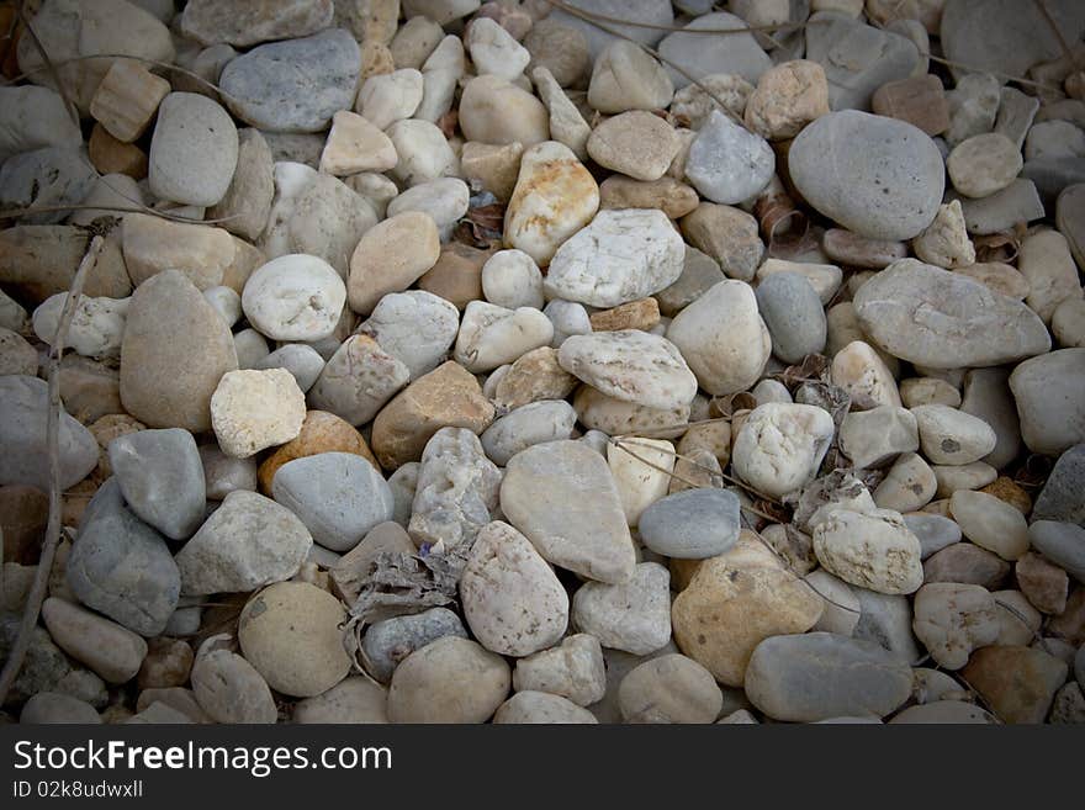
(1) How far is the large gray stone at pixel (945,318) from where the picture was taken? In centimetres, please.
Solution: 65.5
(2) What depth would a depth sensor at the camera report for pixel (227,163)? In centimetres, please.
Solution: 65.6
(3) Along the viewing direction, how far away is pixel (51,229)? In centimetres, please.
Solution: 63.9
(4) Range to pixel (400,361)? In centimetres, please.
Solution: 63.8
